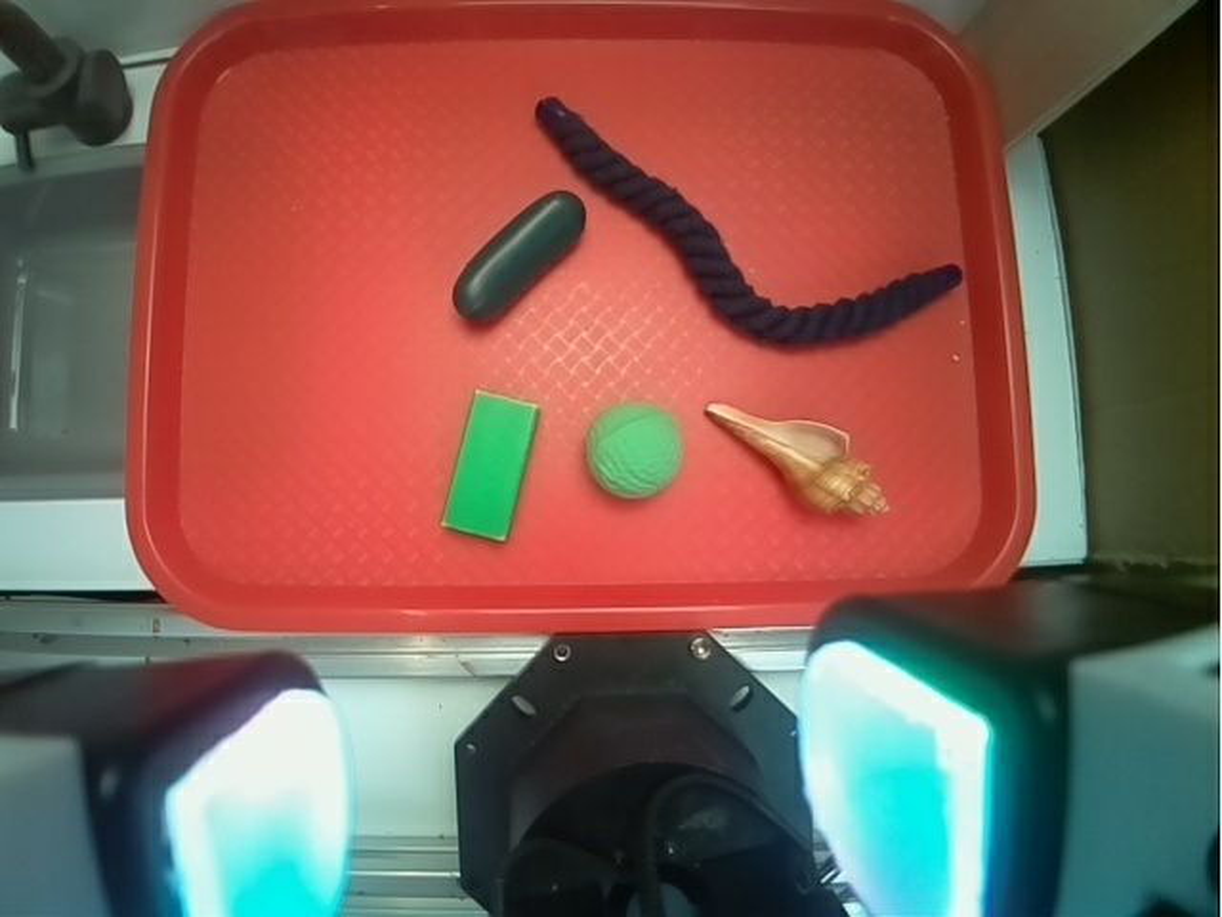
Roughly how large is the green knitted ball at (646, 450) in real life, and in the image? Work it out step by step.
Actual size ≈ 3.9 cm
Opposite edges: (587, 450), (682, 450)
Size in pixels = 682 − 587 = 95 px
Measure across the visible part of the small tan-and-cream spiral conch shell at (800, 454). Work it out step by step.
Actual size ≈ 2.9 cm
Opposite edges: (782, 475), (826, 427)
Size in pixels = √((826 − 782)² + (475 − 427)²) = 65 px
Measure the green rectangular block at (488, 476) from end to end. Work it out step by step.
Actual size ≈ 6.2 cm
Opposite edges: (473, 536), (508, 399)
Size in pixels = √((508 − 473)² + (536 − 399)²) = 141 px
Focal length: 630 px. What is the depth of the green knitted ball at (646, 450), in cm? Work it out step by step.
Depth = focal length × actual size / size in pixels = 630 × 3.9 / 95 = 25.9 cm
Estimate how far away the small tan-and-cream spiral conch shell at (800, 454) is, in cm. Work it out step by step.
Depth = focal length × actual size / size in pixels = 630 × 2.9 / 65 = 28.1 cm
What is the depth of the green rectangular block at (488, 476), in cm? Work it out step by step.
Depth = focal length × actual size / size in pixels = 630 × 6.2 / 141 = 27.7 cm
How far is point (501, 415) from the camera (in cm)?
27.7
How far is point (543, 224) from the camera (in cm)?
27.3
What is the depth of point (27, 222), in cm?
30.2
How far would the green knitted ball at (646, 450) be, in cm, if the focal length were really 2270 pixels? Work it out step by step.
Depth = focal length × actual size / size in pixels = 2270 × 3.9 / 95 = 93.2 cm
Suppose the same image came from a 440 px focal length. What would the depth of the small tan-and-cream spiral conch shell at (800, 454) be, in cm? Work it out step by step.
Depth = focal length × actual size / size in pixels = 440 × 2.9 / 65 = 19.6 cm
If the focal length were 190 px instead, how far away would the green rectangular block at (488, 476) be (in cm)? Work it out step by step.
Depth = focal length × actual size / size in pixels = 190 × 6.2 / 141 = 8.4 cm
